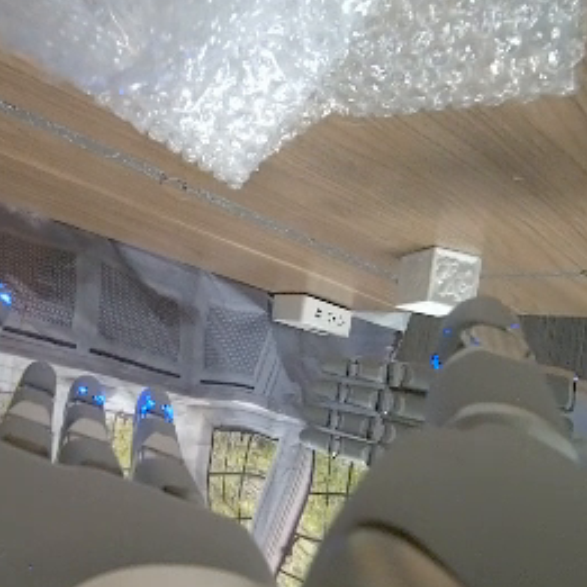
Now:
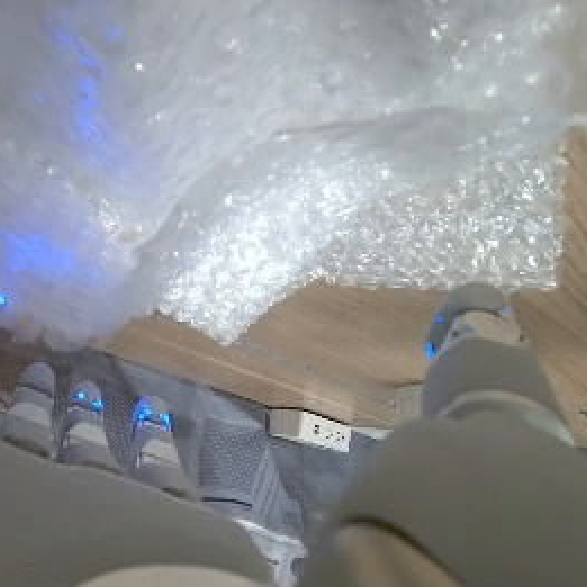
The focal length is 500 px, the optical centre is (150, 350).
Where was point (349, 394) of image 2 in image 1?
[353, 270]
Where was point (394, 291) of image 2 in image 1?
[409, 120]
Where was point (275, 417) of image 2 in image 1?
[277, 302]
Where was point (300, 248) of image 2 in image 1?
[315, 60]
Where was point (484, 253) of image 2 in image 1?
[505, 54]
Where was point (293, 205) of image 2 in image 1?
[310, 1]
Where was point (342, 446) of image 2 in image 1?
[343, 331]
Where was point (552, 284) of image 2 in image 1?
[570, 88]
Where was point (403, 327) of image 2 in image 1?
[415, 179]
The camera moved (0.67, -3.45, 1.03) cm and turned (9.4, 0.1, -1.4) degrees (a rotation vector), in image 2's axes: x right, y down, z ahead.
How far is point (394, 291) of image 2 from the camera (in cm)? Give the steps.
Same point in image 1: (409, 120)
Lens distortion: small, but non-square pixels can throw off triangulation
Depth by eye ≈ 30.4 cm
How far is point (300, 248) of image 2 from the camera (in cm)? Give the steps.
Same point in image 1: (315, 60)
Lens distortion: small, but non-square pixels can throw off triangulation
Depth by eye ≈ 21.0 cm
